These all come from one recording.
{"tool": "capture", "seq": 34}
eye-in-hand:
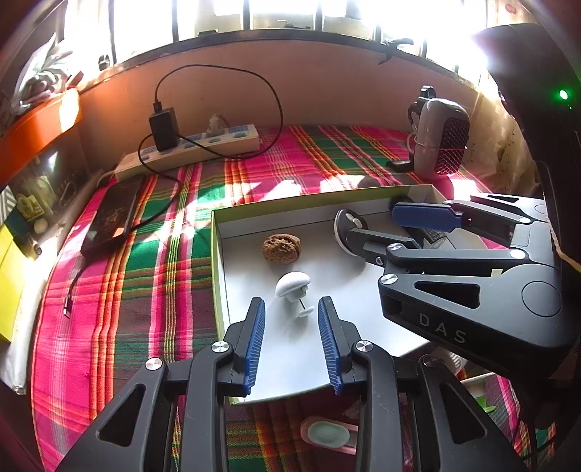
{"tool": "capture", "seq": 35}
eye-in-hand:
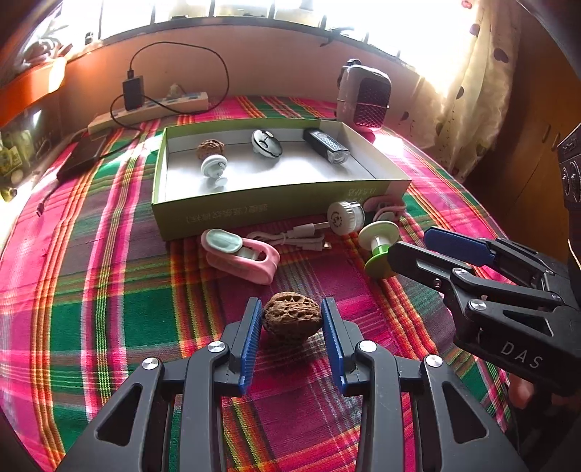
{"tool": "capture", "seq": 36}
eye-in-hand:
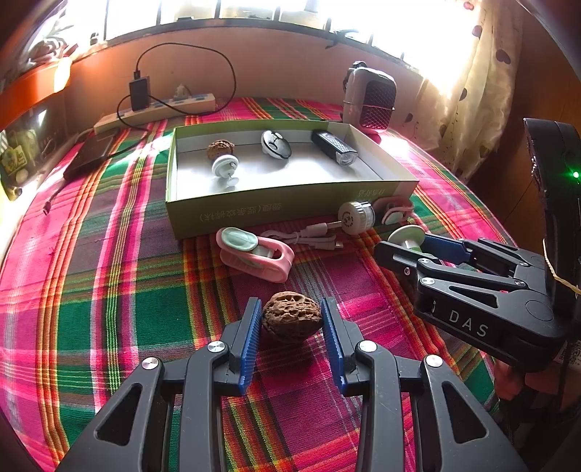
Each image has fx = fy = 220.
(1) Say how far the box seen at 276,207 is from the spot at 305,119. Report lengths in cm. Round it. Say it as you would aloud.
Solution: thirty-one centimetres
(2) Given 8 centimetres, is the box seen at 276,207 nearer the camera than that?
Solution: no
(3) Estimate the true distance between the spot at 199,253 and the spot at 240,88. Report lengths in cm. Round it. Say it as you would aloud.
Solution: forty-nine centimetres
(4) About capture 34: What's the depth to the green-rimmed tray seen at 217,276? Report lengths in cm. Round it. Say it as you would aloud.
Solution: fourteen centimetres
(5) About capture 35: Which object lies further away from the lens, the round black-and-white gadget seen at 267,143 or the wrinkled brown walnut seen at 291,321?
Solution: the round black-and-white gadget
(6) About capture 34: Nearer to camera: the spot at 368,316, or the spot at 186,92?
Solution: the spot at 368,316
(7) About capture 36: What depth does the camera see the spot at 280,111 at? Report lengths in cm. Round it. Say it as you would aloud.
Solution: forty centimetres
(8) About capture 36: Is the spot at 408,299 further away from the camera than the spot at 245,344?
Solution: yes
